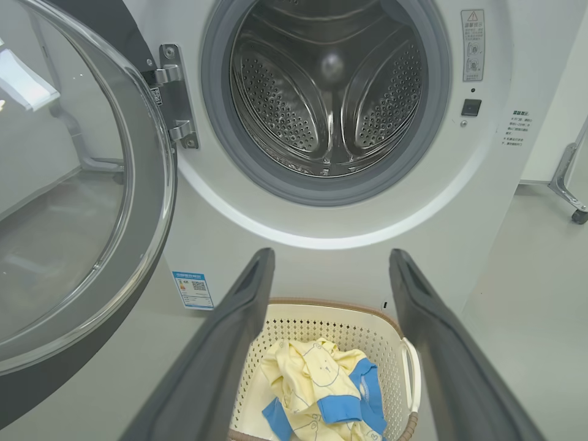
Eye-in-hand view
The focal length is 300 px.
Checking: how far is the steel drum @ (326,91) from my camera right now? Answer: The steel drum @ (326,91) sits about 0.672 m away.
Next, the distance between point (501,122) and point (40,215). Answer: It comes to 0.507 m.
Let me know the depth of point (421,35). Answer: About 0.324 m.
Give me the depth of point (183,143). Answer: About 0.458 m.
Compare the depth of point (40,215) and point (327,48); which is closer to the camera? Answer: Point (40,215) is nearer the lens.
